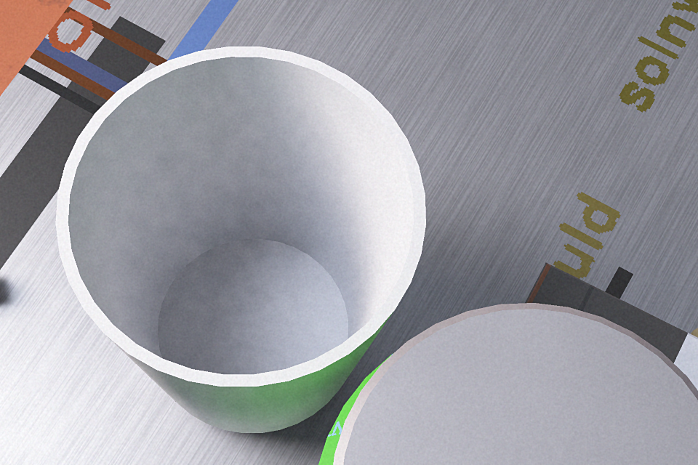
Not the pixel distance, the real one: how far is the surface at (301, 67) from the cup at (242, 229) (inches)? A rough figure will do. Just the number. 3
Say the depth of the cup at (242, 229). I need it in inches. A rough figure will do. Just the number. 18
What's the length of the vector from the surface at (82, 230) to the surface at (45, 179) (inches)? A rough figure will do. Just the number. 4
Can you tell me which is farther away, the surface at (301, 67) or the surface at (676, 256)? surface at (676, 256)
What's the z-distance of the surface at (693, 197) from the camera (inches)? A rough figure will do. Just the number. 19
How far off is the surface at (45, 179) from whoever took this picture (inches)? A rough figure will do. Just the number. 19
